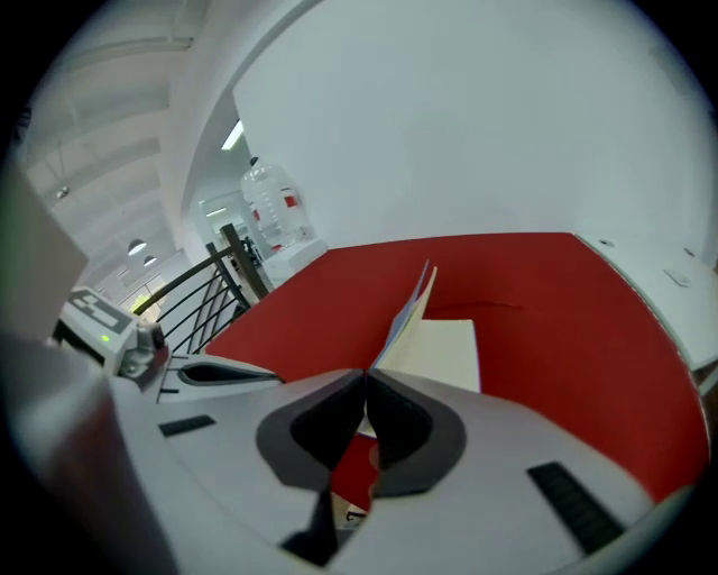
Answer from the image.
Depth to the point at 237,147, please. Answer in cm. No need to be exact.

294 cm.

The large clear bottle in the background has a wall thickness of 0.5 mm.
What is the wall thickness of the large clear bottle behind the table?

The bottle's wall is 0.5 mm thick.

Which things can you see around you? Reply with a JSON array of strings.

["red tabletop", "folded paper or card", "large clear water bottle", "metal railing", "white wall", "ceiling lights", "gripper fingers"]

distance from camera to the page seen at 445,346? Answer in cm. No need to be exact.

25 cm.

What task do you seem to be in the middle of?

I seem to be handling a folded paper or card on a red surface with my gripper.

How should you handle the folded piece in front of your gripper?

Grip it lightly by an edge and move slowly so it doesn't crease or tear.

